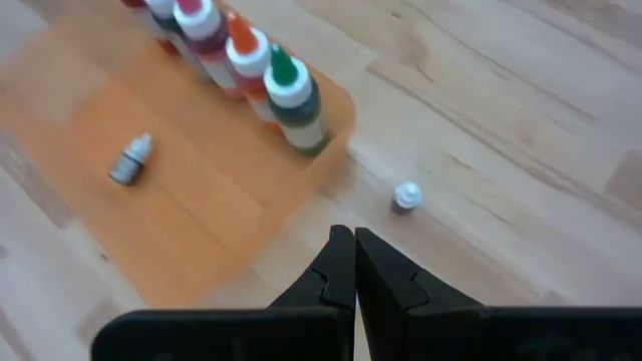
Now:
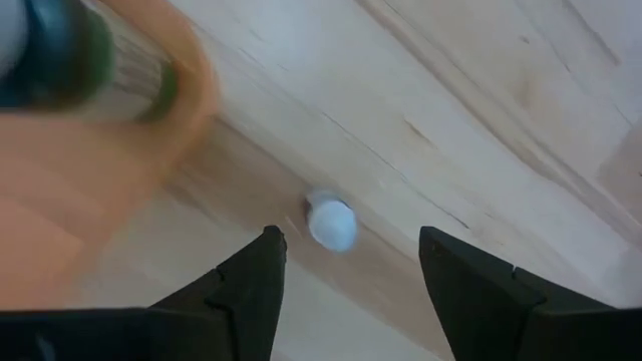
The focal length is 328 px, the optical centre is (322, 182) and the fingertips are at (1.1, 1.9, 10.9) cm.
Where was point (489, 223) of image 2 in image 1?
[521, 220]
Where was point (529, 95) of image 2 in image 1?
[531, 140]
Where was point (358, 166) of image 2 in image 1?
[425, 182]
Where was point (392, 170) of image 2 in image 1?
[446, 184]
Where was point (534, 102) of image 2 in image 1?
[537, 144]
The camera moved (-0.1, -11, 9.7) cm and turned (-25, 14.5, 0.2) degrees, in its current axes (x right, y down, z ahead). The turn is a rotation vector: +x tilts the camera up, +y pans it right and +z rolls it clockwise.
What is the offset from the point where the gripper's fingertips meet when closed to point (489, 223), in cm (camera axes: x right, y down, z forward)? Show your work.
Same point in image 1: (521, 220)
Lens distortion: small
With the camera's turn undone = (521, 220) rotated by (25, -14.5, -0.2) degrees = (426, 76)
Shift in y = 76 - 223 = -147 px
Pixels from centre = 76 - 182 = -106 px
Depth = (focal length * move down - pixels from centre * move ahead) / shift = (328 * (-11) - (-106) * 9.7) / (-147) = (-3608 - (-1028.2)) / (-147) = -2579.8 / (-147) = 17.5 cm
Right of the camera = (x - centre x) * depth / focal length = (489 - 322) * 17.5 / 328 = 8.9 cm
Down from the camera = (y - centre y) * depth / focal length = (223 - 182) * 17.5 / 328 = 2.2 cm
From the fingertips = (right, down, depth) - fingertips = (8.9, 2.2, 17.5) - (1.1, 1.9, 10.9) = (7.8, 0.3, 6.6) cm
Between the fingers? no
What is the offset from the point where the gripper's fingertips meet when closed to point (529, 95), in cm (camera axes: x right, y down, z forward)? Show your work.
Same point in image 1: (531, 140)
Lens distortion: small
With the camera's turn undone = (531, 140) rotated by (25, -14.5, -0.2) degrees = (450, -10)
Shift in y = -10 - 95 = -105 px
Pixels from centre = -10 - 182 = -192 px
Depth = (focal length * move down - pixels from centre * move ahead) / shift = (328 * (-11) - (-192) * 9.7) / (-105) = (-3608 - (-1862.4)) / (-105) = -1745.6 / (-105) = 16.6 cm
Right of the camera: about 10.6 cm
Down from the camera: about -4.5 cm
From the fingertips = (right, down, depth) - fingertips = (10.6, -4.5, 16.6) - (1.1, 1.9, 10.9) = (9.5, -6.4, 5.7) cm
Between the fingers? no
